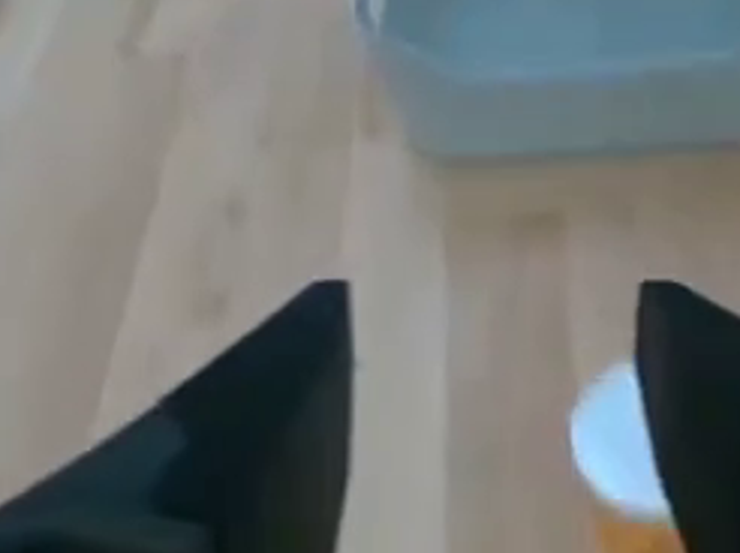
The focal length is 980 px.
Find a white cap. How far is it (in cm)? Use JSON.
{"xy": [615, 455], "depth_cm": 26.7}
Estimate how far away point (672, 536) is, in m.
0.285
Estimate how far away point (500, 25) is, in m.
0.480
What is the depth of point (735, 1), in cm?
46.0
